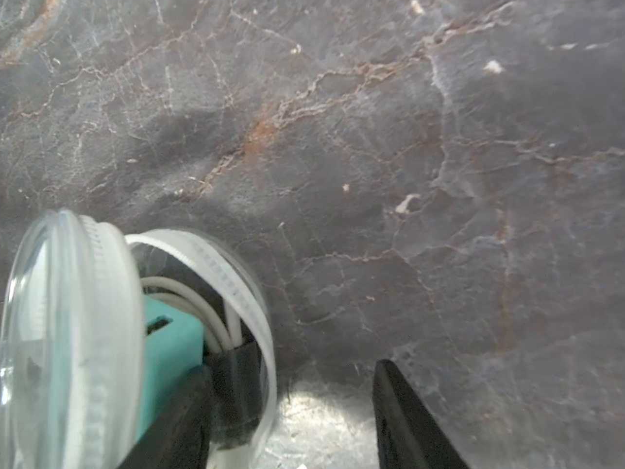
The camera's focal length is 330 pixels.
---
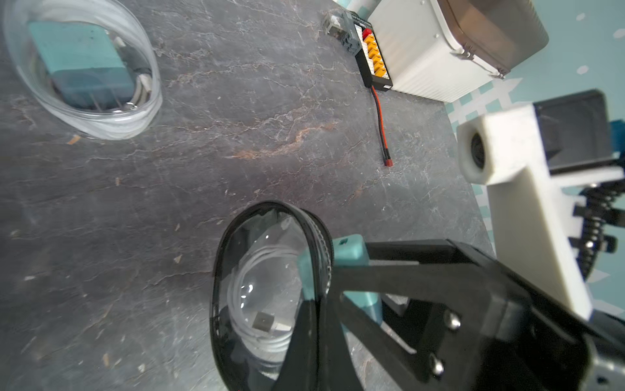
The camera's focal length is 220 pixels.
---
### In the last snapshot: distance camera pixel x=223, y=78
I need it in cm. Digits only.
24.8

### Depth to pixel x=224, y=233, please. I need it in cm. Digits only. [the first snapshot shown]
12.1

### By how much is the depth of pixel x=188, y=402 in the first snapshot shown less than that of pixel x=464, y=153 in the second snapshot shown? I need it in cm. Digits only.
4.3

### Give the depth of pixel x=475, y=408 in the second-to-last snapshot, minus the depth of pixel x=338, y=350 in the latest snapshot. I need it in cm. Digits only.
4.5

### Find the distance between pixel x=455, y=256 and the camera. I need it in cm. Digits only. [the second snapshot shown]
13.4

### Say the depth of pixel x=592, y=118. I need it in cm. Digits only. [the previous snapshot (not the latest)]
9.9

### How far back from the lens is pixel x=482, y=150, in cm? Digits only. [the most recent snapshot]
10.6

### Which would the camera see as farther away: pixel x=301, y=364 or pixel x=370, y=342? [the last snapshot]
pixel x=370, y=342

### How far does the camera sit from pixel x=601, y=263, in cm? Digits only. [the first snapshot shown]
10.3

